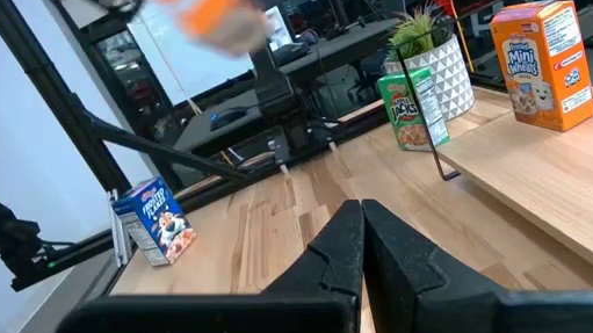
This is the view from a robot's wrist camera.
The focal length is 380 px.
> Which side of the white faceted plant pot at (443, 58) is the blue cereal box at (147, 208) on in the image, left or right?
left
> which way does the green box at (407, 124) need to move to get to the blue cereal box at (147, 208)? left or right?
left
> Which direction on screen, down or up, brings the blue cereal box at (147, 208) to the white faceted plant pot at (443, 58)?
up
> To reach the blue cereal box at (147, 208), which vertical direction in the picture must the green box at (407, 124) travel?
down
